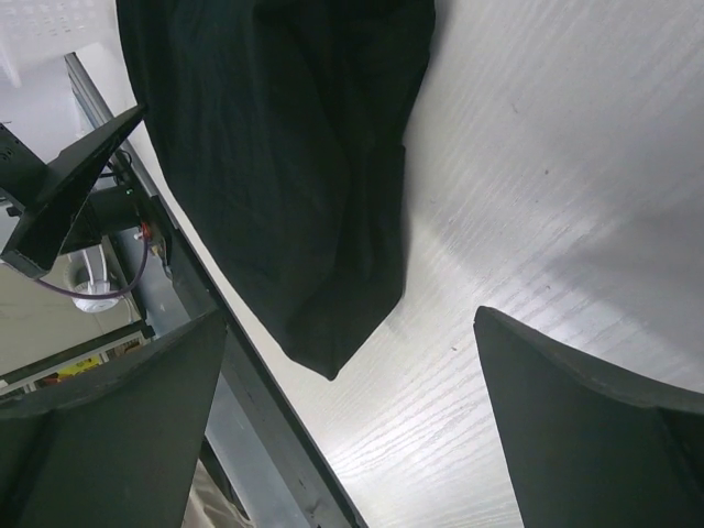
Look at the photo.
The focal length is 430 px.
Estimate depth: pixel (531,428).
About 0.105 m.

Less than 0.07 m from the camera: is that where pixel (659,143) is?
No.

Check whether the distance from the camera to pixel (521,199) is below 0.092 m.
No.

Calculate the distance from pixel (441,276) to pixel (134,211).
About 0.533 m.

I need to know if pixel (372,348) is closer than 0.5 m to the camera.
Yes.

I want to know how far pixel (134,211) is from the camera.
About 0.599 m.

